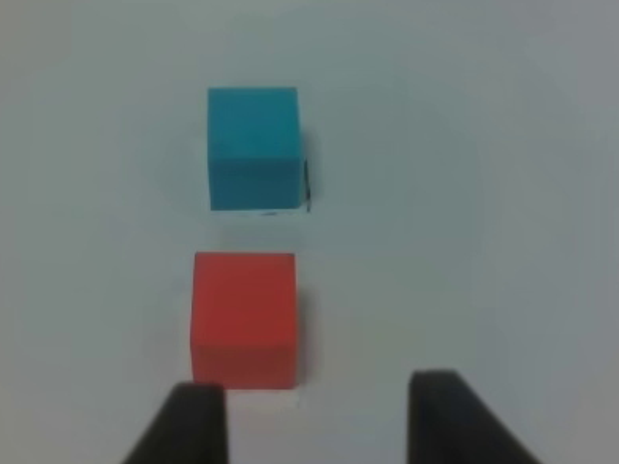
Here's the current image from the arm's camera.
From the camera's point of view, is the point at x=222, y=129 more than 80 centimeters away? Reply YES or NO.
Answer:
NO
From the camera's point of view, is the red cube at x=244, y=317 more than 70 centimeters away? Reply YES or NO.
Answer:
NO
From the camera's point of view, is the blue cube at x=254, y=148 more than 30 centimeters away? Reply YES or NO.
Answer:
YES
